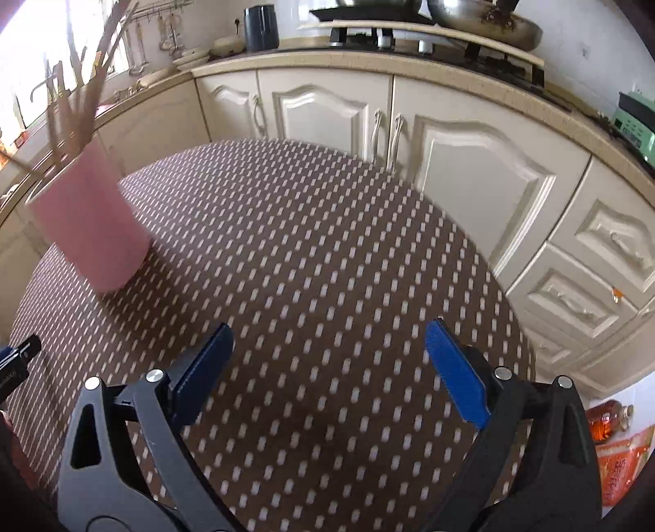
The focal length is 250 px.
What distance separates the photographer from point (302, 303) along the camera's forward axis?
150 mm

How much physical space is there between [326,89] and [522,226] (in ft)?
1.745

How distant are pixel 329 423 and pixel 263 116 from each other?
0.796 metres

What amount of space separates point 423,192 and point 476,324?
1.518ft

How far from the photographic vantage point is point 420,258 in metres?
0.167

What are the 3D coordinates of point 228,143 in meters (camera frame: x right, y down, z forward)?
(-0.140, -0.148, 0.305)

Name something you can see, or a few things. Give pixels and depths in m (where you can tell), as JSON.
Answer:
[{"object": "metal wok", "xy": [486, 22]}, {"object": "wall rail", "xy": [158, 9]}, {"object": "gas hob", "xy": [470, 55], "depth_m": 0.443}, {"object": "brown polka-dot cloth", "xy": [327, 254], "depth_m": 0.173}, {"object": "beige counter", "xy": [409, 68], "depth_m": 0.355}]

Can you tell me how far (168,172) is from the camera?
10.79 inches

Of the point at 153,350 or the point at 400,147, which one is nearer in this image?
the point at 153,350

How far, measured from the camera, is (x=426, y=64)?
33.4 cm

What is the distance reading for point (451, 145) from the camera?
425 millimetres

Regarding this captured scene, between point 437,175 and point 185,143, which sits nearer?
point 437,175

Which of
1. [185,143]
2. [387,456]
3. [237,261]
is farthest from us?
[185,143]

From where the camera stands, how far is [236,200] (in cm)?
21.9

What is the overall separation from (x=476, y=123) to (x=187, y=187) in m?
0.470

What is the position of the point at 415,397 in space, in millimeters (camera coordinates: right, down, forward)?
(44, 75, 109)

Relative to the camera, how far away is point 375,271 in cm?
16.2

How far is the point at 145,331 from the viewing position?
0.136 metres
